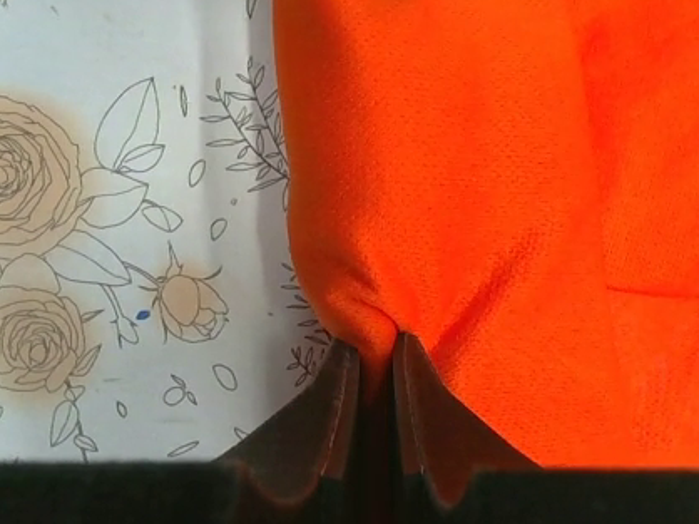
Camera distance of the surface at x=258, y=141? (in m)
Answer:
0.177 m.
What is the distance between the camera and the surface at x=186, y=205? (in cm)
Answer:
17.5 cm.
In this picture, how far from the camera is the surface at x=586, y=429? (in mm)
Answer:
166 mm.
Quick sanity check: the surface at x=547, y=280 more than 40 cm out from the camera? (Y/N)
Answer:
N.
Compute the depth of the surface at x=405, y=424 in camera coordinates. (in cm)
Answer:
9.3 cm.
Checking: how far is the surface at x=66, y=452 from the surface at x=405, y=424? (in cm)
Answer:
11.5 cm.
